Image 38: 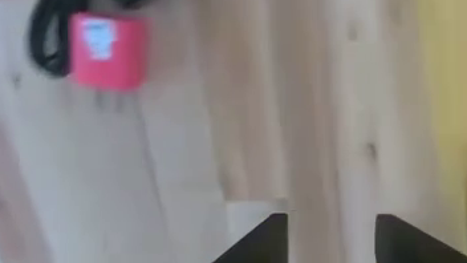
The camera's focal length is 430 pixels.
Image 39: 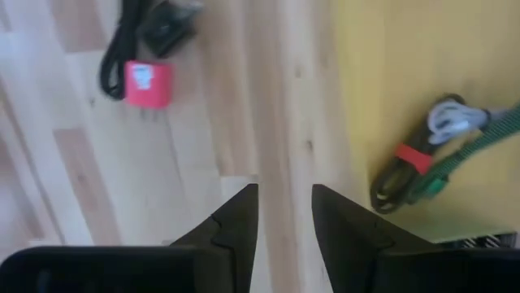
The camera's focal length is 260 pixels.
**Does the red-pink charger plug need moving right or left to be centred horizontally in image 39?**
right

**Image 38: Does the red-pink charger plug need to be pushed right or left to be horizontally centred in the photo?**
right

